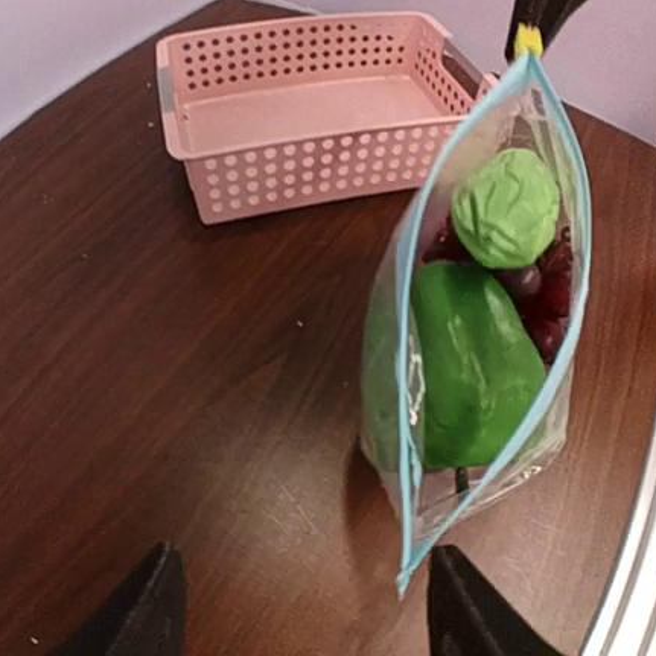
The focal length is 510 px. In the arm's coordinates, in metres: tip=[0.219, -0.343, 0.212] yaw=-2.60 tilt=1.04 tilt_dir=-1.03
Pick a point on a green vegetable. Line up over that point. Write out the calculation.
Green vegetable: at (481, 363)
Where the gripper would land: (305, 606)
Error right in the image ≈ 0.062 m
Error up in the image ≈ 0.074 m
Image right, in the arm's axes = (cos(yaw), sin(yaw)) = (cos(-2.60), sin(-2.60)) = (-0.857, -0.516)
Image up, in the arm's axes = (-sin(yaw), cos(yaw)) = (0.516, -0.857)
Move = error right * image right + error up * image up = 0.062 * (-0.857, -0.516) + 0.074 * (0.516, -0.857) = (-0.015, -0.095) m
New position = tip + move = (0.219, -0.343) + (-0.015, -0.095) = (0.204, -0.438) m
Distance to move = sqrt((-0.015)^2 + (-0.095)^2) = 0.096 m
Lined up before moving (within 0.02 m)? 0.096 >= 0.02, so no
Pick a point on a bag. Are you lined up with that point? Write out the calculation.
Bag: at (481, 279)
Where the gripper would land: (305, 606)
Error right in the image ≈ 0.065 m
Error up in the image ≈ 0.104 m
Image right, in the arm's axes = (cos(yaw), sin(yaw)) = (cos(-2.60), sin(-2.60)) = (-0.857, -0.516)
Image up, in the arm's axes = (-sin(yaw), cos(yaw)) = (0.516, -0.857)
Move = error right * image right + error up * image up = 0.065 * (-0.857, -0.516) + 0.104 * (0.516, -0.857) = (-0.002, -0.123) m
New position = tip + move = (0.219, -0.343) + (-0.002, -0.123) = (0.217, -0.466) m
Distance to move = sqrt((-0.002)^2 + (-0.123)^2) = 0.123 m
Lined up (within 0.02 m)? 0.123 >= 0.02, so no
